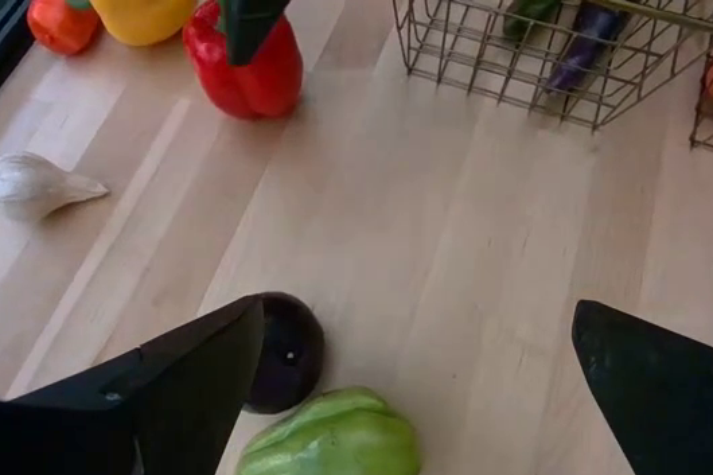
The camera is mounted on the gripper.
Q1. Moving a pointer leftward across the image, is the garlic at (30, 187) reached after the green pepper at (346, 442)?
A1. yes

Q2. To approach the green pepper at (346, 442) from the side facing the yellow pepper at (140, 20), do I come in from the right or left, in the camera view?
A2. left

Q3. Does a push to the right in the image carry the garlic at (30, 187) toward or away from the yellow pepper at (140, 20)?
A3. toward

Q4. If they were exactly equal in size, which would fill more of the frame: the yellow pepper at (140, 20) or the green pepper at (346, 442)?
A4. the green pepper

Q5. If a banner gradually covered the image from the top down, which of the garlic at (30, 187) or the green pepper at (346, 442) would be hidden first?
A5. the garlic

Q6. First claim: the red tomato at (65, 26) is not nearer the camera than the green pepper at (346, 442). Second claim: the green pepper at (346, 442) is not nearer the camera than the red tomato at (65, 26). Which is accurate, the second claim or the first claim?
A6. the first claim

